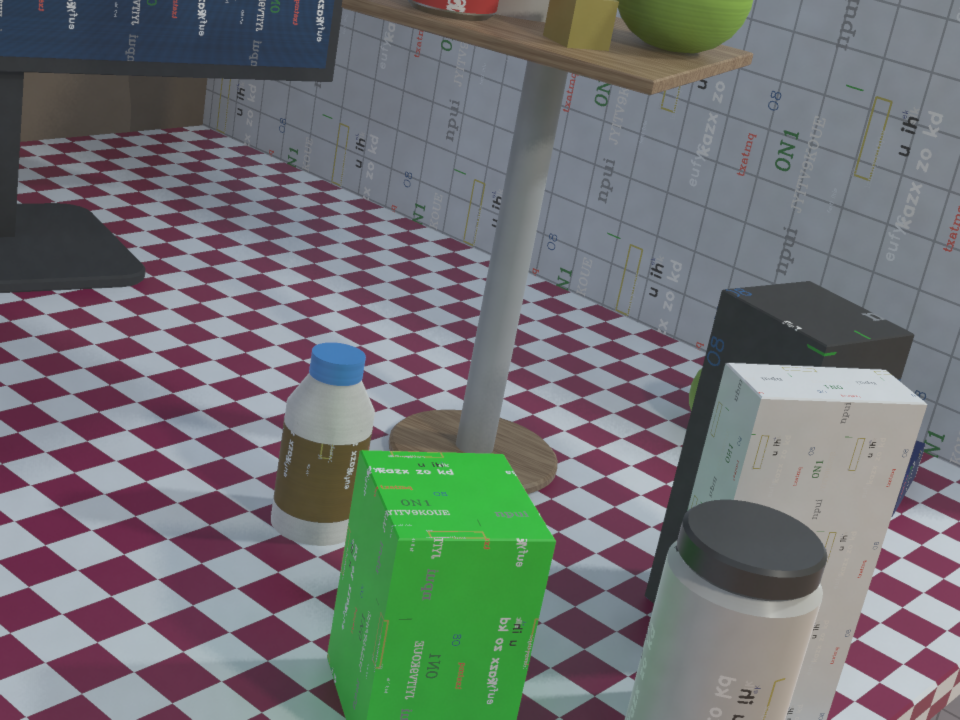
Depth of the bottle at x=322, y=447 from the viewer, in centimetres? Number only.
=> 82.2
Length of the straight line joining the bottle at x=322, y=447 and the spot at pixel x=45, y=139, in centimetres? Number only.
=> 77.1
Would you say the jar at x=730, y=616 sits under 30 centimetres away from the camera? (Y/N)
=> N
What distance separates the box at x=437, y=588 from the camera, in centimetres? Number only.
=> 64.9
